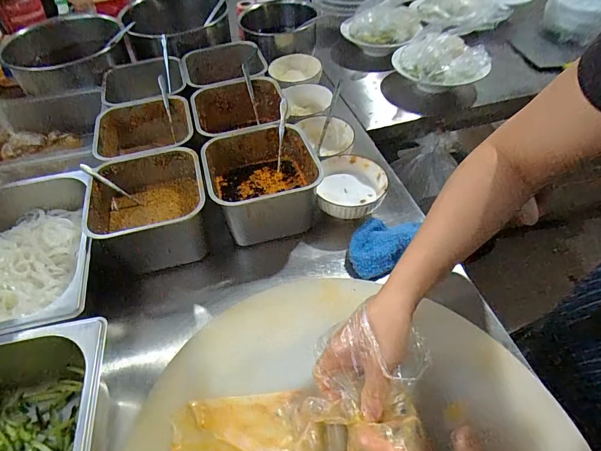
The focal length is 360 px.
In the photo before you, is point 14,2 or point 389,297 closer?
point 389,297

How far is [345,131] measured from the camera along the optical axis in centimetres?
66.4

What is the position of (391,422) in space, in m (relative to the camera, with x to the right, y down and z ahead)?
(0.081, 0.177, 0.333)

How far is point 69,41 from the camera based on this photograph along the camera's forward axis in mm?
960

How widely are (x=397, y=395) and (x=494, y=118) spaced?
0.702 metres

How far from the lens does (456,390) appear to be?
1.422 feet

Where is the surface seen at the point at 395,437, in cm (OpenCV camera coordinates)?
(8.0, 18.1, 31.7)

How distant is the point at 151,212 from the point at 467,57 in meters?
0.669

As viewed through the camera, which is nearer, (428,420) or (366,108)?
(428,420)

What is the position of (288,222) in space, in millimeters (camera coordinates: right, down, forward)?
(-21, -5, 551)

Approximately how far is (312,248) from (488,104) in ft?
1.800

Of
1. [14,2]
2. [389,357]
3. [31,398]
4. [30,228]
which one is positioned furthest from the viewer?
[14,2]

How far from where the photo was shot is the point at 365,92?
2.706ft

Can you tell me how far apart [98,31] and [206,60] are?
322 mm

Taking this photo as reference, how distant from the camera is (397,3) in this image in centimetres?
87.2

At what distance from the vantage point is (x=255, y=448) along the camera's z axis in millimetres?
371

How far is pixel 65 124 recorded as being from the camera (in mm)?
771

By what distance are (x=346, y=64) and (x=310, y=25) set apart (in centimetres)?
13.6

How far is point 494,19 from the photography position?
897 millimetres

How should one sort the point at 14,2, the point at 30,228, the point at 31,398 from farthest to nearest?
the point at 14,2 > the point at 30,228 > the point at 31,398

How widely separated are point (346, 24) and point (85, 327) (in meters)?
0.888

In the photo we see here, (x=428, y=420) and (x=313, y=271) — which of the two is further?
(x=313, y=271)

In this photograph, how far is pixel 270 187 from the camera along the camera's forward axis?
0.563 m
